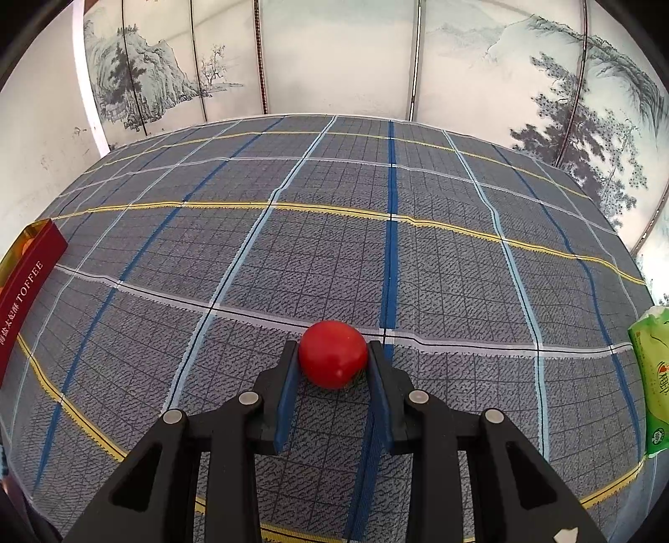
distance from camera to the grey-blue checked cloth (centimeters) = 18
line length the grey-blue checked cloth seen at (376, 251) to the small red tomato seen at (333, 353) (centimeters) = 9
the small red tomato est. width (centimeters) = 3
